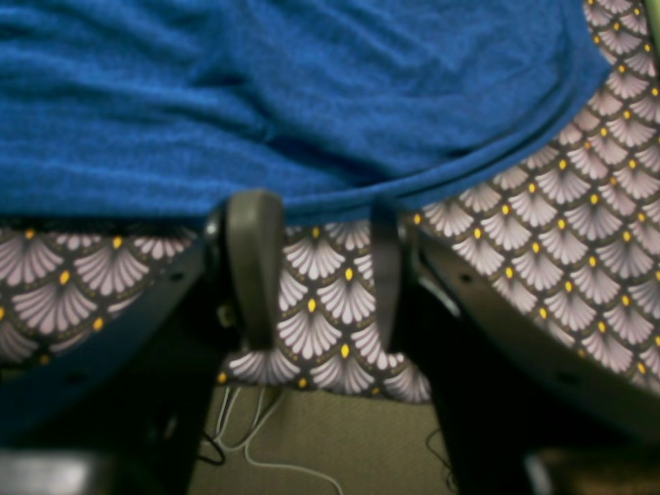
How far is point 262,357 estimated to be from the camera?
0.18 m

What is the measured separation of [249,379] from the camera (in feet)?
0.60

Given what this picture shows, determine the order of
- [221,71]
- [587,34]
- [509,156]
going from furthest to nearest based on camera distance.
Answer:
[587,34]
[509,156]
[221,71]

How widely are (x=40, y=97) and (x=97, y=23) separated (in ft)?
0.17

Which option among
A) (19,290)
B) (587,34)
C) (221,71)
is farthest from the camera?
(587,34)

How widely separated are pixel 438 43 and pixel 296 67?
10.5 cm

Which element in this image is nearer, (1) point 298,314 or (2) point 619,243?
(1) point 298,314

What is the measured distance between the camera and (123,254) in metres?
0.18

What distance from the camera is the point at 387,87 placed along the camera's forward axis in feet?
0.78

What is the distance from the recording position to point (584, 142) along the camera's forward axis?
25.4 cm

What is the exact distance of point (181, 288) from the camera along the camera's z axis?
8.0cm

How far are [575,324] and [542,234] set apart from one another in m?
0.06

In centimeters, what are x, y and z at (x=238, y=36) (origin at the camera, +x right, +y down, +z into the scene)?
(-5.0, -11.5, 20.3)

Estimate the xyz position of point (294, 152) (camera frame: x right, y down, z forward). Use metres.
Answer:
(-0.020, -0.053, 0.210)

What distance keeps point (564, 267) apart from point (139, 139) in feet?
0.83

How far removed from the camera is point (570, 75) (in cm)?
25.9

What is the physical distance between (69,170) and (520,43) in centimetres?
29.3

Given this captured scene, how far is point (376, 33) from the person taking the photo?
0.800 feet

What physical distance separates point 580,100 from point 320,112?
0.18 metres

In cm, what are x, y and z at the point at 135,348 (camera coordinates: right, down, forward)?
(-3.2, 1.7, 6.2)

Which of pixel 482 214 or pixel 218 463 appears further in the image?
pixel 218 463

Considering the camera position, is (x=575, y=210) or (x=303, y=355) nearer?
(x=303, y=355)

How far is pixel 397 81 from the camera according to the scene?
9.40 inches
